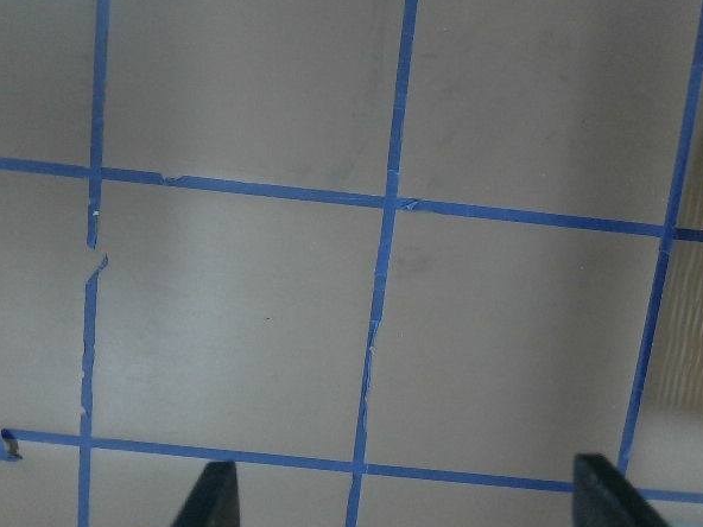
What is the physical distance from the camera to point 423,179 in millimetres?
460

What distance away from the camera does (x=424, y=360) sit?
483 millimetres

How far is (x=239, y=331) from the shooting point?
481mm

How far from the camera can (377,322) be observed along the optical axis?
47.8 cm

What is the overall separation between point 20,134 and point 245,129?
0.606ft

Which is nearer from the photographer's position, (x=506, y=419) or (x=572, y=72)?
(x=572, y=72)

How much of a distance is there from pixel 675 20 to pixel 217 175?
15.39 inches

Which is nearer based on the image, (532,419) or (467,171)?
(467,171)

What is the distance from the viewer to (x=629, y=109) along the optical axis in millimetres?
450

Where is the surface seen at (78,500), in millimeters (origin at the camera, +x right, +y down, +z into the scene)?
(-250, 217, 506)

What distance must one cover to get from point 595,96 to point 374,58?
0.599 feet

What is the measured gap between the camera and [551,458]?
495 millimetres

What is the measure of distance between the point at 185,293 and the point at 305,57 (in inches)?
8.69

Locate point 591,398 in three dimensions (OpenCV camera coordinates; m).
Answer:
(0.214, 0.120, 0.486)

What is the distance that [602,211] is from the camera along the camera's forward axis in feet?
1.517

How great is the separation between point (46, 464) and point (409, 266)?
14.69 inches

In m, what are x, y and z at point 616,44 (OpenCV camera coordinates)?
(0.214, -0.177, 0.443)

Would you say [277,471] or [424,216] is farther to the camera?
[277,471]

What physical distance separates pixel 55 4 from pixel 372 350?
38.2cm

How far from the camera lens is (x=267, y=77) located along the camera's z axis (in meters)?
0.450

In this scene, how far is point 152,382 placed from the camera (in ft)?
1.603
